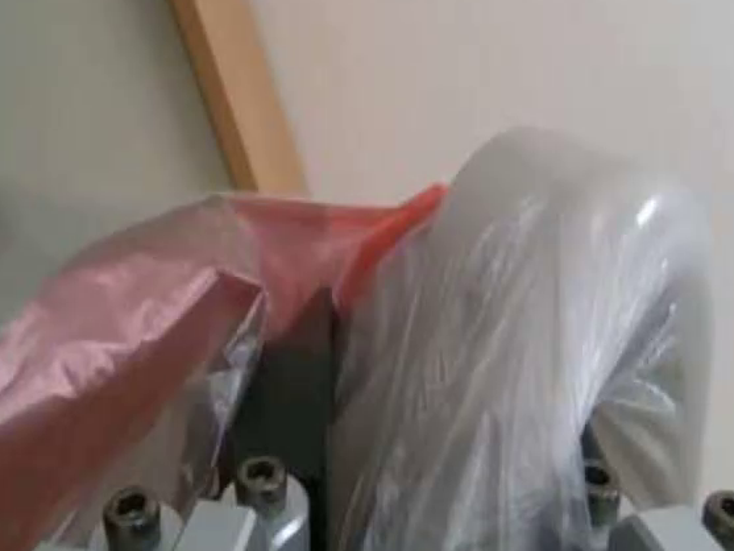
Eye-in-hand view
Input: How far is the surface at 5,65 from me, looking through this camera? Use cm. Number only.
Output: 34.7
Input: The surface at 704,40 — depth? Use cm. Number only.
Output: 72.2
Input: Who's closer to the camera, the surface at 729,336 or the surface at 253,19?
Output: surface at 253,19
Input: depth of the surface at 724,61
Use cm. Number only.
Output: 72.8
